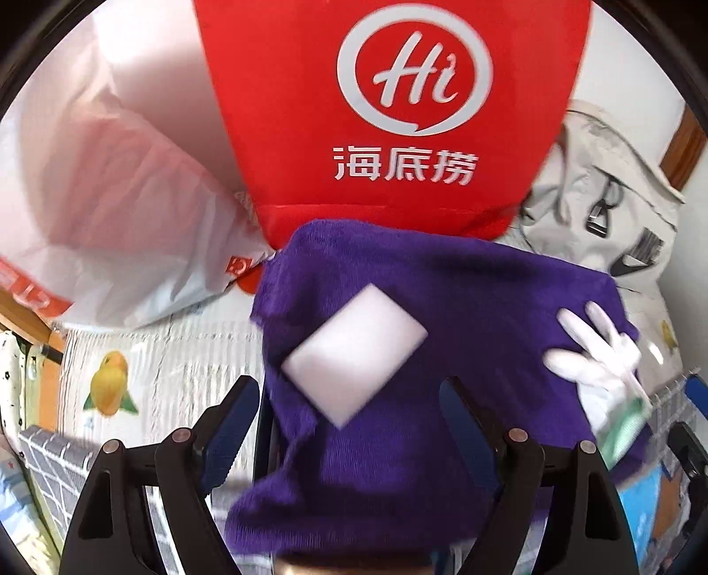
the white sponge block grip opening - 2.0 in.
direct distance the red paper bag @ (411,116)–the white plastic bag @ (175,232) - 6.5 in.
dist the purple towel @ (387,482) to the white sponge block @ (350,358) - 3.4 in.
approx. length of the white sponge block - 3.1 in.
